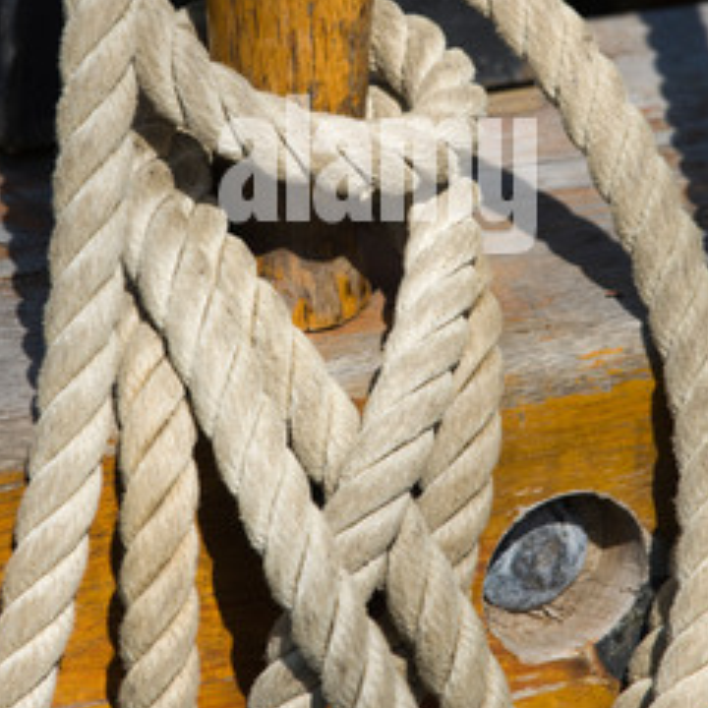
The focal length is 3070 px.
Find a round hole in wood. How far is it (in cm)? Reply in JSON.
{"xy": [570, 579], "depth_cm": 82.3}
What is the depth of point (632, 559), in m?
0.82
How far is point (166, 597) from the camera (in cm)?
74.0
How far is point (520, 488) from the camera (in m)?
0.79
